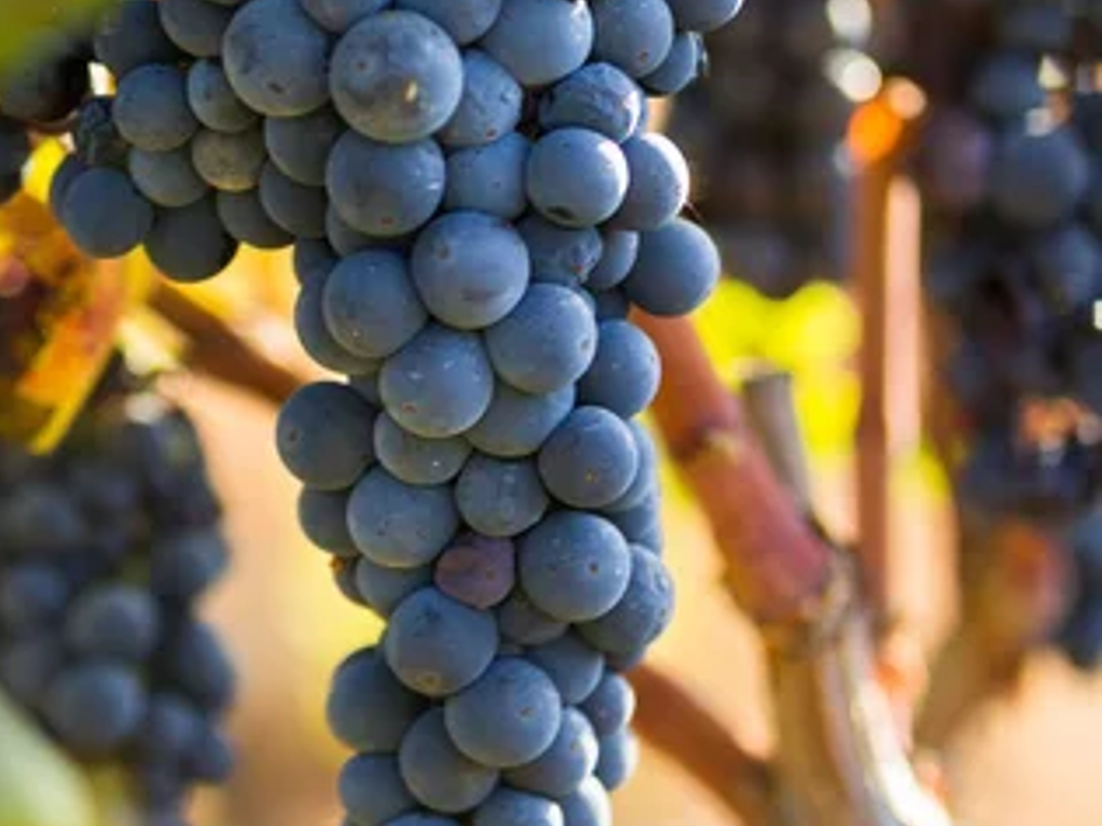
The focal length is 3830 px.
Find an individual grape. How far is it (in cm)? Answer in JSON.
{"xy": [397, 78], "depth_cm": 43.0}
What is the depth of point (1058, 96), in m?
0.673
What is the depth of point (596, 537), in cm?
45.1
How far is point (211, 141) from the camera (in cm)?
45.6
